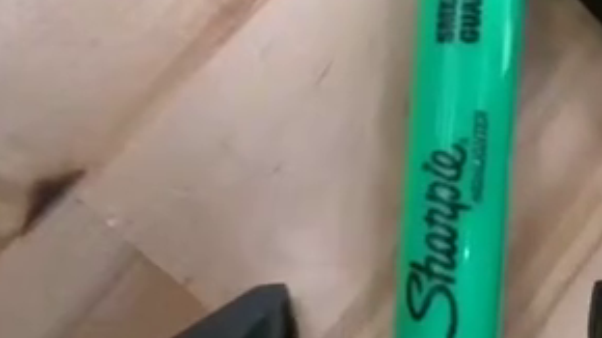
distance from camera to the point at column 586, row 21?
roughly 4 inches
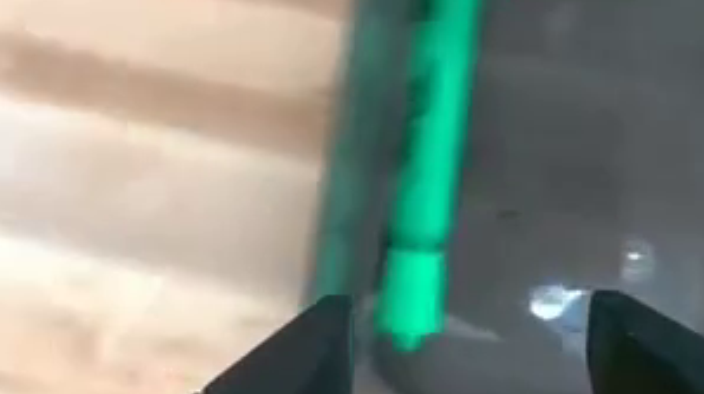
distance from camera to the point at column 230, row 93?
roughly 9 inches
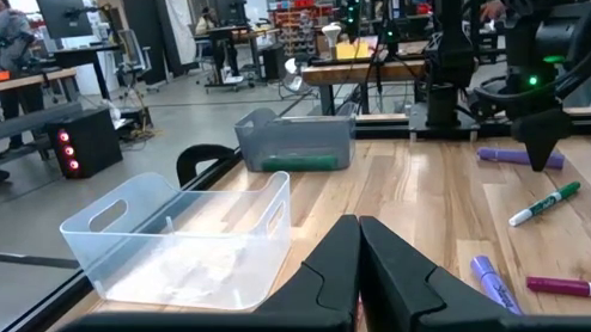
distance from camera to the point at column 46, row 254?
roughly 82 inches
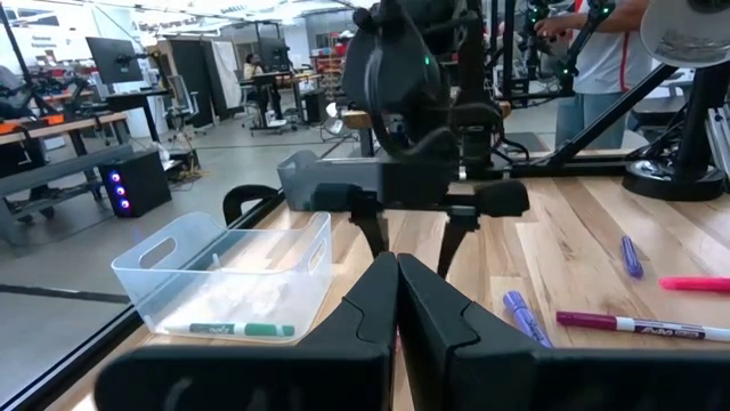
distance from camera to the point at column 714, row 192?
roughly 22 inches
